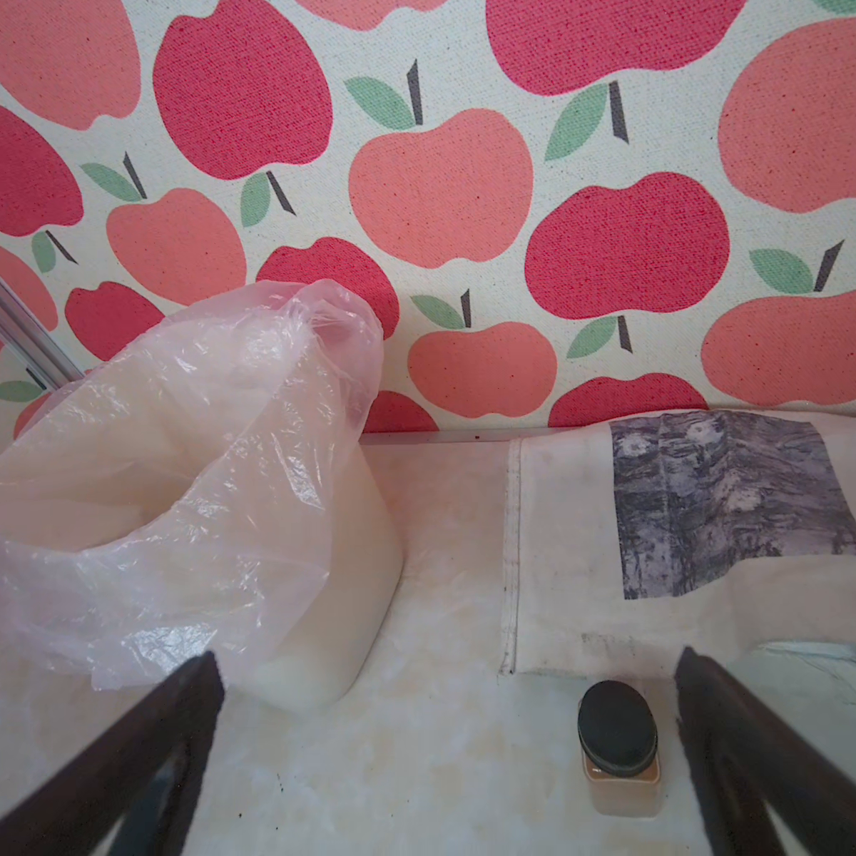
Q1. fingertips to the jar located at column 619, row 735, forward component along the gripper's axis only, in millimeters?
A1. roughly 105 mm

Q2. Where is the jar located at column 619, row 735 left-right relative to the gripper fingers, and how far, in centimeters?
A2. right by 9.8 cm

